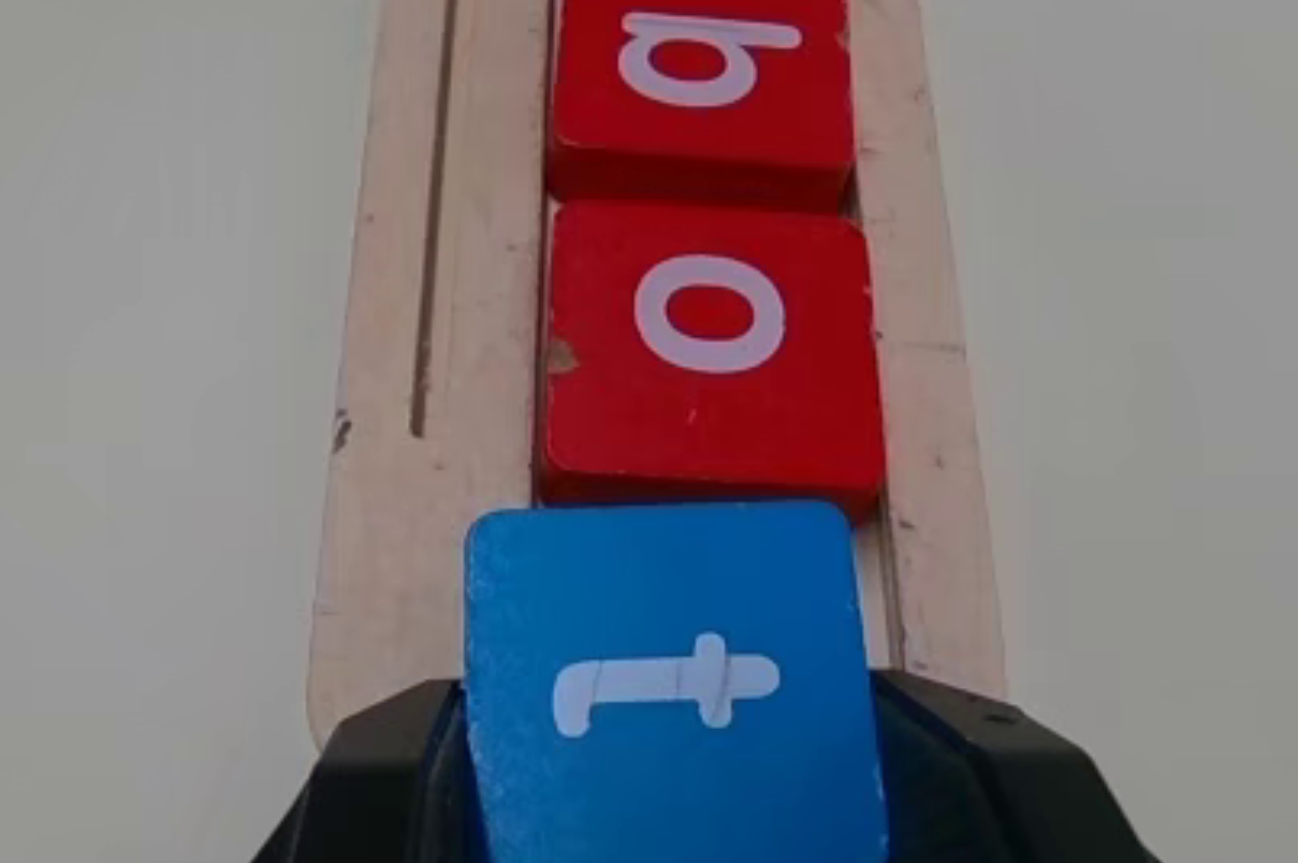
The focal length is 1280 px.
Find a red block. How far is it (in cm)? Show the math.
Pixel: (706, 326)
Opposite edges: (544, 349), (878, 367)
Size in pixels = √((878 - 544)² + (367 - 349)²) = 334 px
Actual size ≈ 3.2 cm
Depth = focal length × actual size / size in pixels = 1280 × 3.2 / 334 = 12.3 cm
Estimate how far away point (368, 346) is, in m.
0.127
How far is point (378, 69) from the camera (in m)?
0.143
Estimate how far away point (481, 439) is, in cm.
12.3
